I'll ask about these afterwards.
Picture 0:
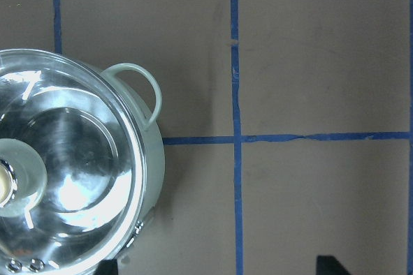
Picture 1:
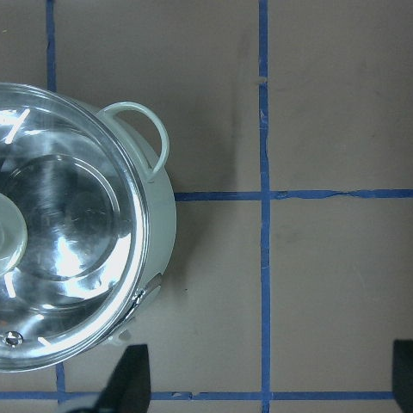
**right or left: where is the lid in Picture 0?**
left

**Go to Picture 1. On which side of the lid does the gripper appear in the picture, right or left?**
right

